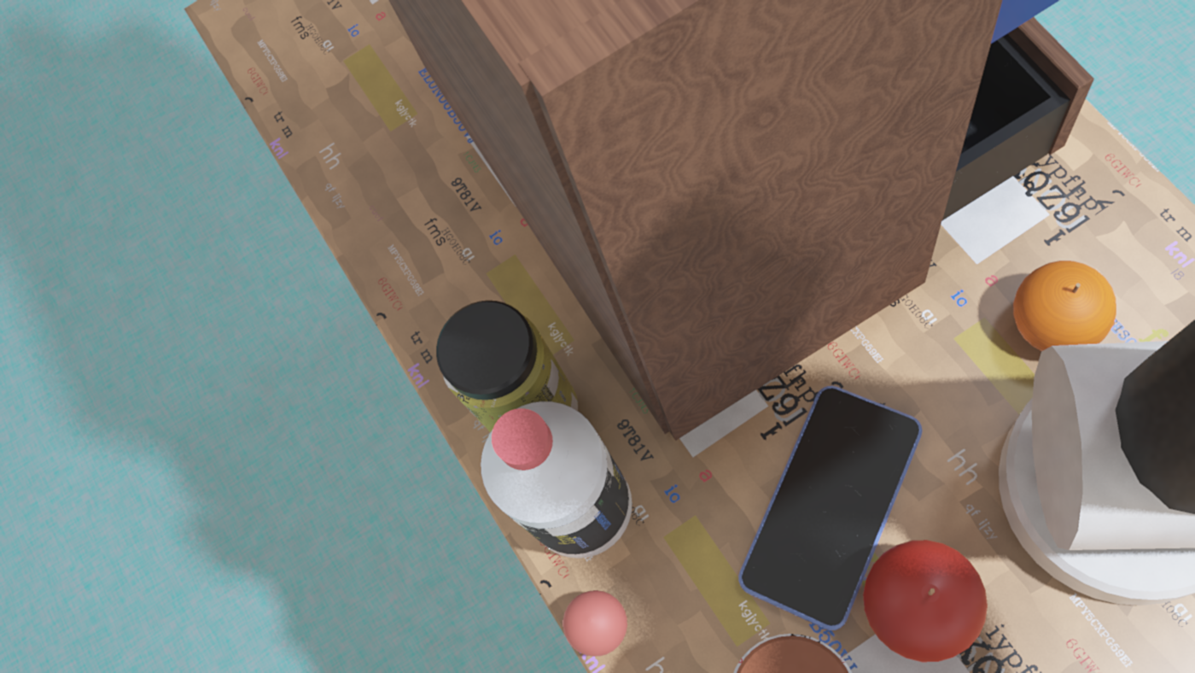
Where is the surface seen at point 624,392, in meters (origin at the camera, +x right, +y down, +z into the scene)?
(0.018, 0.038, 0.764)

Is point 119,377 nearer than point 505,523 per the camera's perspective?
No

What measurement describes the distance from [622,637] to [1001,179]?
39.0 cm

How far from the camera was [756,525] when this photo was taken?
0.72 meters

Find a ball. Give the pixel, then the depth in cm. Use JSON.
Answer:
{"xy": [595, 623], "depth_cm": 67.4}

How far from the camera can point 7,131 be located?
207.3 cm

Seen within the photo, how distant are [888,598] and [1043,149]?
32.1cm

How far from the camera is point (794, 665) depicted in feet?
1.82

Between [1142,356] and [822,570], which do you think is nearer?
[1142,356]

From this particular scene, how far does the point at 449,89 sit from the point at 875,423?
0.35 metres

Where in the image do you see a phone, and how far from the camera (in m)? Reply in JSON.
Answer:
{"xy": [830, 507], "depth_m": 0.706}

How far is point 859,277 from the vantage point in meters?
0.67

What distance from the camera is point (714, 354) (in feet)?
2.12

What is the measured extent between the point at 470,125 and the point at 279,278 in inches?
47.13

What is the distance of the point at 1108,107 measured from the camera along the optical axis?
1.73 metres

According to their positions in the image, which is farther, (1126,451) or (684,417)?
(684,417)

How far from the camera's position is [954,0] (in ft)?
1.47

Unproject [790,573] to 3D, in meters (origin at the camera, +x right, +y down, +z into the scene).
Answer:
(0.120, 0.147, 0.696)

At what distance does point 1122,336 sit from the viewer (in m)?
0.72
